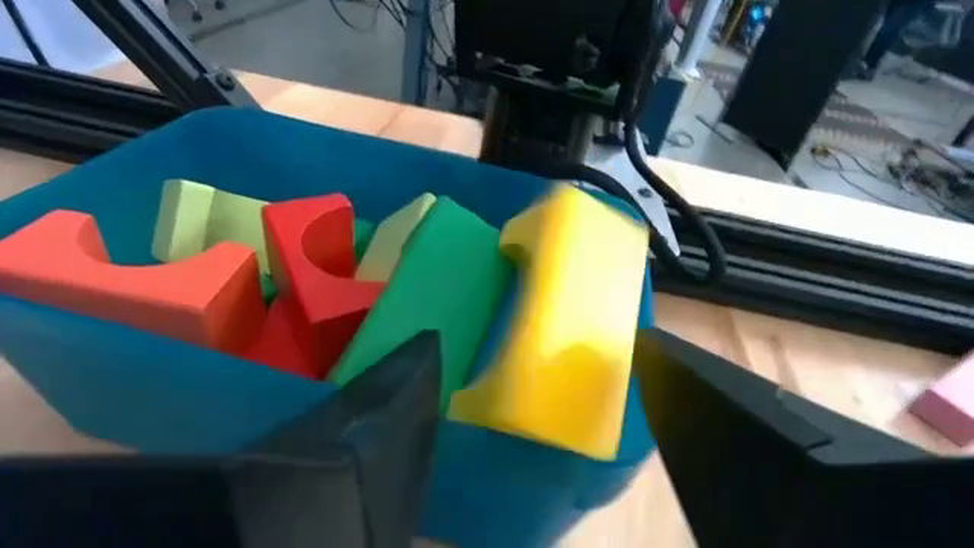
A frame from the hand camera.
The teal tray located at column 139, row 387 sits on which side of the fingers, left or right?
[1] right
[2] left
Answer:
[2]
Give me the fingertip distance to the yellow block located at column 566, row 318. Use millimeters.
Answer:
14 mm.
